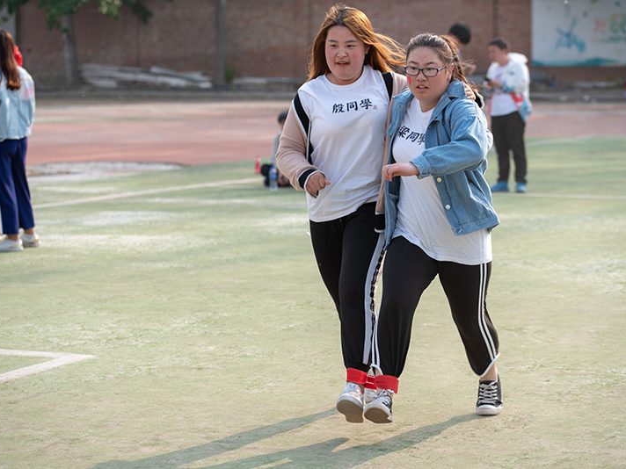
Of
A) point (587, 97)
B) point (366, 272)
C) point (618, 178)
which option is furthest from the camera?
point (587, 97)

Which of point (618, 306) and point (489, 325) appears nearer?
point (489, 325)

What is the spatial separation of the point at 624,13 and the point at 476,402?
1700 inches

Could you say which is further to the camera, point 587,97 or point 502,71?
point 587,97

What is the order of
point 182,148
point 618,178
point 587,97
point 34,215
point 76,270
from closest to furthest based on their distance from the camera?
point 76,270 < point 34,215 < point 618,178 < point 182,148 < point 587,97

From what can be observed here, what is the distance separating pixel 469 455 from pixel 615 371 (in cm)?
151

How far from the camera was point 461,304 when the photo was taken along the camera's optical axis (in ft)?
13.4

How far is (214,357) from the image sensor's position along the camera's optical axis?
525 centimetres

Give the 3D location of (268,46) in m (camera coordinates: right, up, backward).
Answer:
(-2.40, 10.18, -49.66)

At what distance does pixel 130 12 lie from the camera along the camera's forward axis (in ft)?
167

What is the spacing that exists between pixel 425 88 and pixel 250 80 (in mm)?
45373

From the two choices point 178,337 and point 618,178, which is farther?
point 618,178

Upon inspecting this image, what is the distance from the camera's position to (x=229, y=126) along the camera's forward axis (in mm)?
27080

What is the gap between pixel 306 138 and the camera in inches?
175

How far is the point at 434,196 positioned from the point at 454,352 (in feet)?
5.12

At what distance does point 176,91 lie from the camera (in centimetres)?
4603

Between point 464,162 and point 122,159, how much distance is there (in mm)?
14868

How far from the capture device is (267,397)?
455 centimetres

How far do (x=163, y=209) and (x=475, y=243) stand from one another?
7973 mm

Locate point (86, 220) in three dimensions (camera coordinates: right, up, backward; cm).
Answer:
(-263, 16, -1071)

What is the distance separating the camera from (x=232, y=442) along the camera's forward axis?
3.95 metres

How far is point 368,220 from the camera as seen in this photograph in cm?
426

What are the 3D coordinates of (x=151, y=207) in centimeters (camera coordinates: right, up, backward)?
(-205, 34, -1172)
